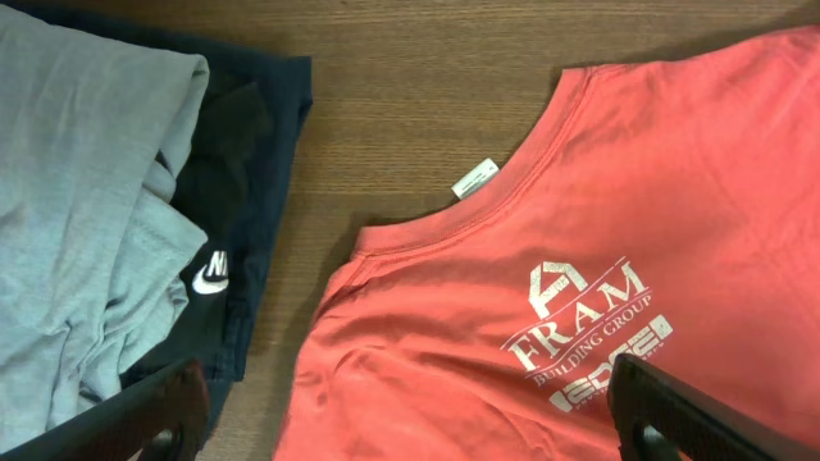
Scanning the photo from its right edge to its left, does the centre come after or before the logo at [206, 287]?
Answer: before
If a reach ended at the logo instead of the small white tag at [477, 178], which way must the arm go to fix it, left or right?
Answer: right
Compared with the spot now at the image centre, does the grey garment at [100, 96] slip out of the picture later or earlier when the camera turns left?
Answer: later
